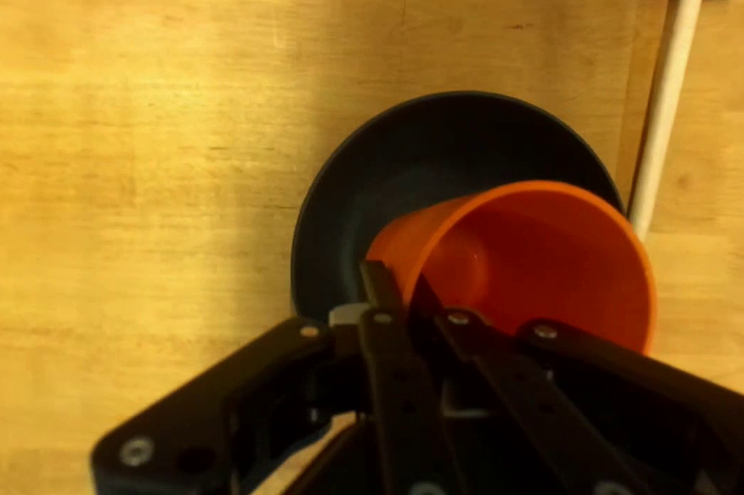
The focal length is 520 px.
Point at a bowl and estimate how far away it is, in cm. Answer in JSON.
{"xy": [445, 138], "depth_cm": 28.1}
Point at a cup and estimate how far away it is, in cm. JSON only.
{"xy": [541, 261], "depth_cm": 21.0}
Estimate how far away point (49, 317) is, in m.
0.320
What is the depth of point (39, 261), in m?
0.317
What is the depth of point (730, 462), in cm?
8.7
